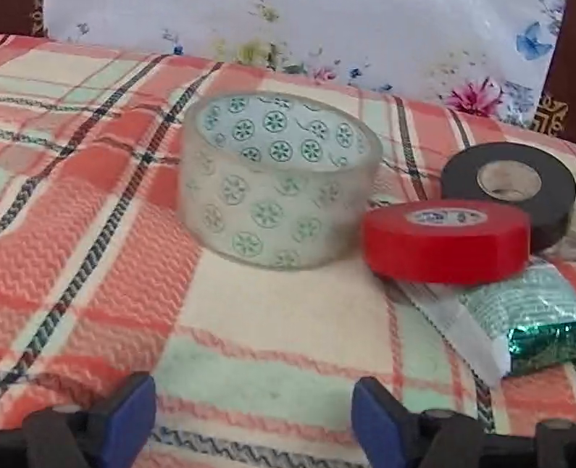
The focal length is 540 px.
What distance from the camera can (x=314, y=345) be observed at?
0.178m

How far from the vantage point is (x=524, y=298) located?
7.27 inches

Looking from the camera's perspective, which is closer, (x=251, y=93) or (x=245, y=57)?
(x=251, y=93)

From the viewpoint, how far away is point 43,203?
214mm

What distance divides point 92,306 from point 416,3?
0.369 metres

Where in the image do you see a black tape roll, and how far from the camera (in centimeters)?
(512, 191), 25.7 centimeters

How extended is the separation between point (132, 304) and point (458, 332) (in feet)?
0.380

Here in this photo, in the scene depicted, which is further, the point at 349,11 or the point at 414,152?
the point at 349,11

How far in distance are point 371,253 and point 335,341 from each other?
0.141ft

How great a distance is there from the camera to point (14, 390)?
0.136m

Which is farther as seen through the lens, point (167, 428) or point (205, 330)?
point (205, 330)

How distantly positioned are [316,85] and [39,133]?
0.712ft

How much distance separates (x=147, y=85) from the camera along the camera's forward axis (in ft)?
1.132

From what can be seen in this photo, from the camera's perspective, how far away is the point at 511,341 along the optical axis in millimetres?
175

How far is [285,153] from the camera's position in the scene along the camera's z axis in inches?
10.62

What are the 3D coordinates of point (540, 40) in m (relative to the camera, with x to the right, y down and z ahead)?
(0.226, -0.173, 0.423)

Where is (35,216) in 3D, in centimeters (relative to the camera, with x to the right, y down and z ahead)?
(-10.3, -0.8, 20.5)

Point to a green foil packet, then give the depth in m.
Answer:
(534, 322), 0.179 m

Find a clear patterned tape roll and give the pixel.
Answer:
(277, 191)

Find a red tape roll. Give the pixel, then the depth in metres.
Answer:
[447,240], 0.187 metres

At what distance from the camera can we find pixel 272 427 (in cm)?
14.6
